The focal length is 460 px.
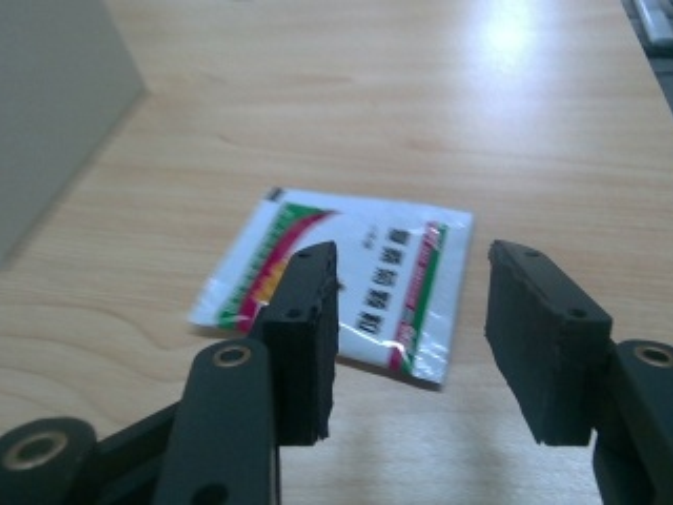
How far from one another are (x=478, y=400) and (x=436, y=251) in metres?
0.05

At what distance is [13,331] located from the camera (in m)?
0.17

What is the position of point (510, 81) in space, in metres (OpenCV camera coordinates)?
(0.088, -0.087, 0.224)

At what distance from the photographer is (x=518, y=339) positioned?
84 mm

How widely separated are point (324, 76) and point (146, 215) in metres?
0.12

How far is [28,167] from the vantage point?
0.20 meters

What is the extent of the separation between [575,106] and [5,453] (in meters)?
0.23

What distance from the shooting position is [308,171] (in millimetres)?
203

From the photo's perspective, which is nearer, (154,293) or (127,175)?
(154,293)

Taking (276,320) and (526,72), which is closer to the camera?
(276,320)

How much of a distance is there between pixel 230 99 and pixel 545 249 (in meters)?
0.18

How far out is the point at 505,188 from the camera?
0.591ft

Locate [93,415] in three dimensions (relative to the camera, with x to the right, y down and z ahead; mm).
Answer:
(-74, 50, 146)

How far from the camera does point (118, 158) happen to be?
0.23 m

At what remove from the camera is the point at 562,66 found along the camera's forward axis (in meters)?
0.23

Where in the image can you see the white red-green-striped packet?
(345, 278)

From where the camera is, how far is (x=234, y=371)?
0.07m

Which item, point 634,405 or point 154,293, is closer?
point 634,405
